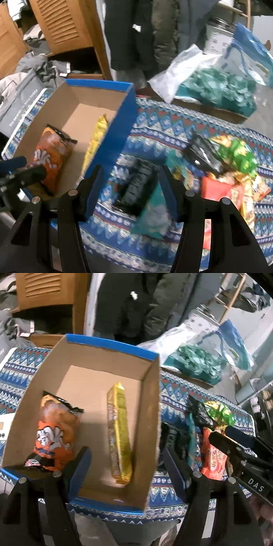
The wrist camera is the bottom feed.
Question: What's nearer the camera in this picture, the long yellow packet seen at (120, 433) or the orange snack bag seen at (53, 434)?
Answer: Of the orange snack bag seen at (53, 434) and the long yellow packet seen at (120, 433), the one nearer the lens is the orange snack bag.

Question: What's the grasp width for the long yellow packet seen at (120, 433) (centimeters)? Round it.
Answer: The real width of the long yellow packet seen at (120, 433) is roughly 4 centimeters.

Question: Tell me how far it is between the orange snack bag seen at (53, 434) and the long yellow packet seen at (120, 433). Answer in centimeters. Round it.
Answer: The segment joining the orange snack bag seen at (53, 434) and the long yellow packet seen at (120, 433) has a length of 12 centimeters.

